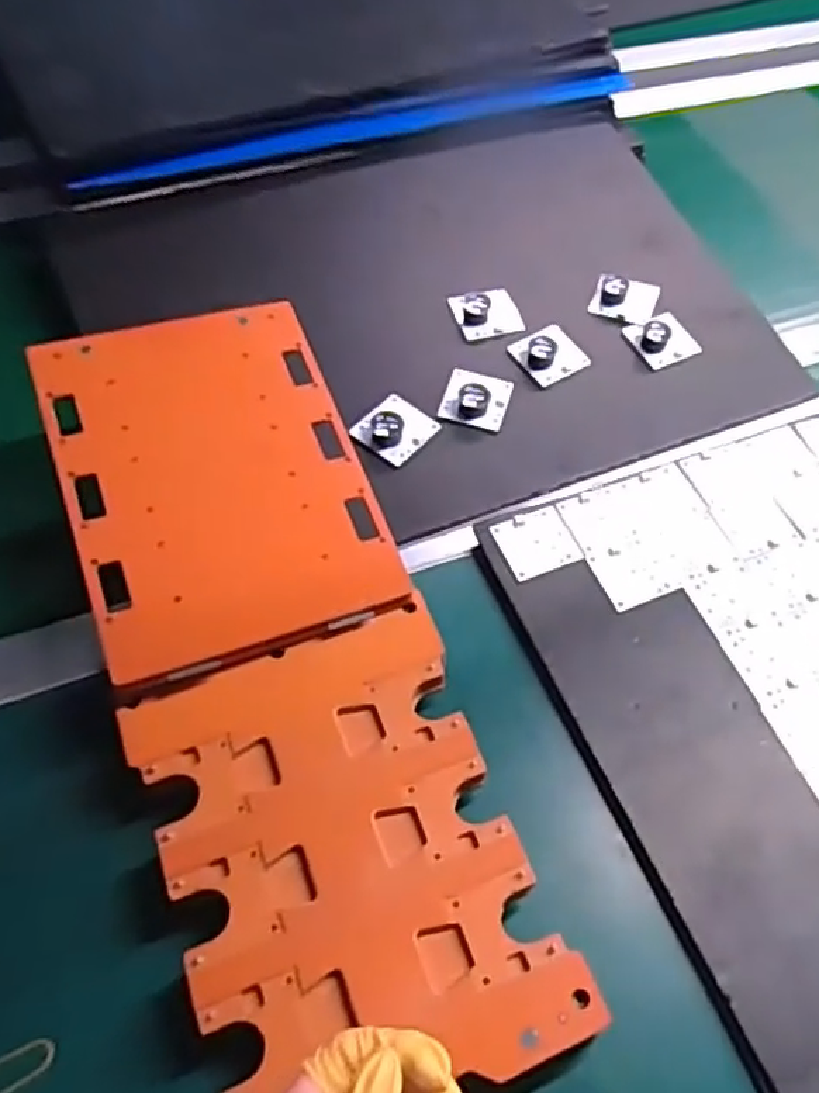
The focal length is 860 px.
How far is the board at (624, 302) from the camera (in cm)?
68.0
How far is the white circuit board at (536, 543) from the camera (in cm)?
55.6
